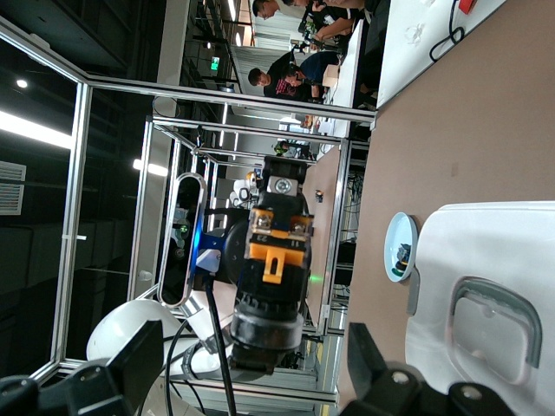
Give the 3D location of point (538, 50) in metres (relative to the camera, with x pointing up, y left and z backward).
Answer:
(0.237, -0.385, -0.496)

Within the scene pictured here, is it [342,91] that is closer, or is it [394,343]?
[394,343]

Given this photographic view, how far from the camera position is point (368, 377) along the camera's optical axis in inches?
4.49

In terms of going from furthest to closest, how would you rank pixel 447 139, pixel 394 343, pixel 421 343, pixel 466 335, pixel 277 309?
pixel 394 343 → pixel 447 139 → pixel 421 343 → pixel 466 335 → pixel 277 309

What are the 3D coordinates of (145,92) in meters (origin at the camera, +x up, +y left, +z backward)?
(0.475, 0.545, -1.352)

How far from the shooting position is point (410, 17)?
3.543ft

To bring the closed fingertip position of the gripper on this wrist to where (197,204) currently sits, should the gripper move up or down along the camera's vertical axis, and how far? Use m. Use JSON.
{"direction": "up", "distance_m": 0.064}

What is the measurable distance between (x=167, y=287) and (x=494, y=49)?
678mm

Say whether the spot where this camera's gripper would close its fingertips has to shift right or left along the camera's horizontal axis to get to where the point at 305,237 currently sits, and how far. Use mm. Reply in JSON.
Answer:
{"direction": "right", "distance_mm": 25}

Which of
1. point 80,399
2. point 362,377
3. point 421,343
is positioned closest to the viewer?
point 80,399

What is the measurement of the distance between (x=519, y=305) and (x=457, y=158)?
1.604 feet

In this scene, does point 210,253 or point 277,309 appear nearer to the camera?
point 277,309

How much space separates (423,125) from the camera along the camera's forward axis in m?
0.873

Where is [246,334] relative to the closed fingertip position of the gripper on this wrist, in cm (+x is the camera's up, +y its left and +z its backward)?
(-0.7, 0.7, -1.4)

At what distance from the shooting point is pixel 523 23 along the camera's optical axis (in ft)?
1.764

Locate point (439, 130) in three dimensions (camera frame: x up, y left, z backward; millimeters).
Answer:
(185, -372, -779)

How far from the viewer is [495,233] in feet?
0.986

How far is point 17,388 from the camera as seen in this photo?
3.90 inches

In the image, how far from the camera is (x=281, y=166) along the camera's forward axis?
0.210 metres

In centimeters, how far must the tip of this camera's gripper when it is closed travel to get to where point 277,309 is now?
1.8

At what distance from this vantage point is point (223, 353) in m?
0.271

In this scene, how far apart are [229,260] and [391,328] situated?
75.3 centimetres

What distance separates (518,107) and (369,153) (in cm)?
85.7

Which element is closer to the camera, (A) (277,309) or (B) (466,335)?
(A) (277,309)

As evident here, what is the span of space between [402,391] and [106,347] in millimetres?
585

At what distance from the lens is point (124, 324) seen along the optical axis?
0.573 m

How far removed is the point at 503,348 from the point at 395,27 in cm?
128.0
